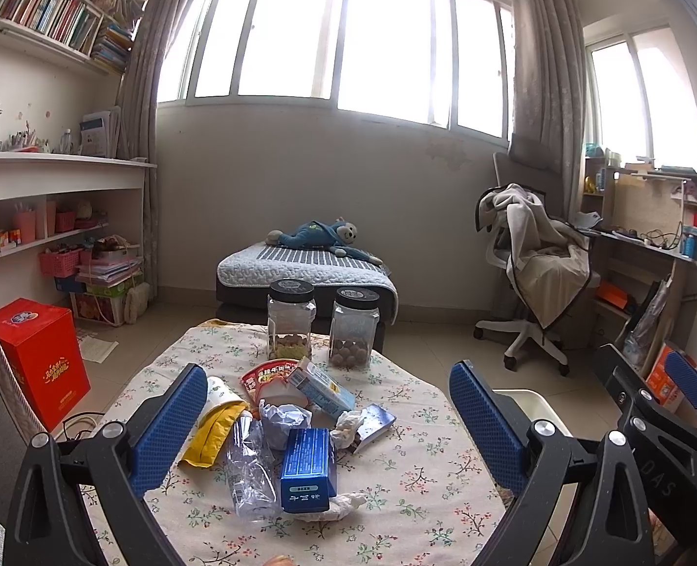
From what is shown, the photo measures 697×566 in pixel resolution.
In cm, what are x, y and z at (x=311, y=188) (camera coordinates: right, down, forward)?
(-17.7, -45.8, 140.5)

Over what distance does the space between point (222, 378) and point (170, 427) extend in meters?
0.51

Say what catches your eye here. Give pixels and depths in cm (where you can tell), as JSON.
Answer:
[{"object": "blue plush toy", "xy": [320, 238], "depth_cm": 120.5}, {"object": "dark blue box", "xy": [308, 470], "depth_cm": 30.2}, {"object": "crushed clear bottle", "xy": [249, 472]}, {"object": "pale blue carton", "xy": [320, 392], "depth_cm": 46.1}, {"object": "floral table", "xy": [408, 511], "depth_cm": 29.9}, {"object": "office chair", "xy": [523, 331], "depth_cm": 131.5}]

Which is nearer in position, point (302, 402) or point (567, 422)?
point (302, 402)

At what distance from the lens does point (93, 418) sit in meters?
0.56

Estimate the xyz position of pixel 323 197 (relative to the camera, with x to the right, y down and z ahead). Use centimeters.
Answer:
(-11.7, -41.7, 142.4)

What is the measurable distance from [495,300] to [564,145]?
1.06 meters

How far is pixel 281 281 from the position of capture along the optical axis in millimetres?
639

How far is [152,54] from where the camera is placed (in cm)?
89.2

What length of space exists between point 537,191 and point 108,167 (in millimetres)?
1907

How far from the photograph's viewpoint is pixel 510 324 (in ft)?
4.66

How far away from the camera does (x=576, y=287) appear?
38.54 inches

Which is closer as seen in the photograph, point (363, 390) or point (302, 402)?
point (302, 402)

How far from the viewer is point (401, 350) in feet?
4.30

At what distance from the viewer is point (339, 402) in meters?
0.46

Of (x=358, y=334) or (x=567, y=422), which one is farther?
(x=567, y=422)

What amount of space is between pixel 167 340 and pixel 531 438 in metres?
1.30

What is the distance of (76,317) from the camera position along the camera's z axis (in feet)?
3.40
